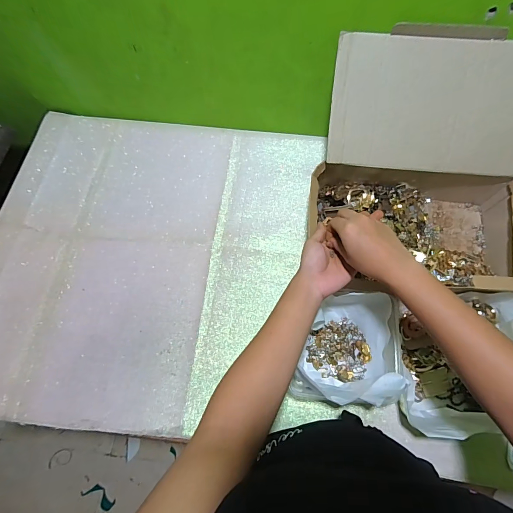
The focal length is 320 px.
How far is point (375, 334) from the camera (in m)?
0.46
